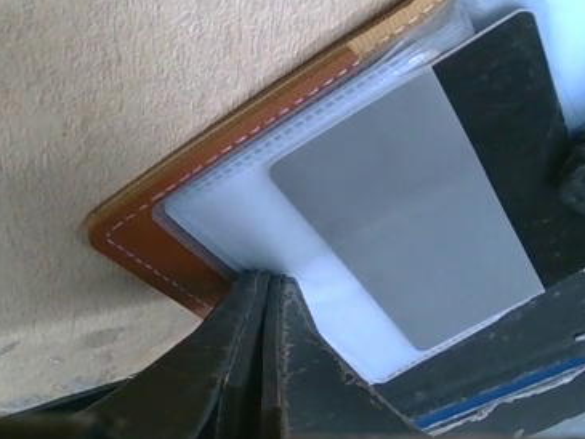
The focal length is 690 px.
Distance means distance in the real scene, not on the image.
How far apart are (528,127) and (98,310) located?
0.095 m

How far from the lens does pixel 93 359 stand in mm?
154

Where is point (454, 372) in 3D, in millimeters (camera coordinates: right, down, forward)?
(51, 48, 220)

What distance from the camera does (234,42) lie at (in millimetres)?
109

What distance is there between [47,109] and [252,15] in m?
0.035

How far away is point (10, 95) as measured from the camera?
0.329 feet

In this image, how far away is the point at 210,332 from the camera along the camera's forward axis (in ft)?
0.349

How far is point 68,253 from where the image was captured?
127 mm

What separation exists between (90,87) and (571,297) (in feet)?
0.555

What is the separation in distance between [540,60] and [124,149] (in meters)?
0.078

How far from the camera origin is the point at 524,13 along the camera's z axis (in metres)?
0.118

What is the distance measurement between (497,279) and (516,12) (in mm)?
79

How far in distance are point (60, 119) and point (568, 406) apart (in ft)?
0.835

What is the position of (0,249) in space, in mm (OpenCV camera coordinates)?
(-50, 5, 120)

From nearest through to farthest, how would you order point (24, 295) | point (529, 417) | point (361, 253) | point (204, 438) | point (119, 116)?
point (204, 438)
point (119, 116)
point (24, 295)
point (361, 253)
point (529, 417)

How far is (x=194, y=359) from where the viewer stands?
0.313 feet

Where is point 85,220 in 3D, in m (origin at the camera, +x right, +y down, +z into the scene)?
(-0.037, 0.000, 0.124)

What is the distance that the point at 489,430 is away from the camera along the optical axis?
0.266m

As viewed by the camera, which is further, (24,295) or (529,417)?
(529,417)

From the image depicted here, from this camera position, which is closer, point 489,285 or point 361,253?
point 361,253

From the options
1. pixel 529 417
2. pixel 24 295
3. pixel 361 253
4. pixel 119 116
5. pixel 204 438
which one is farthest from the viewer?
pixel 529 417

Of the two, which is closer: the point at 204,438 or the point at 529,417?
the point at 204,438

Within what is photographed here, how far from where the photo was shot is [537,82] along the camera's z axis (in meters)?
0.130
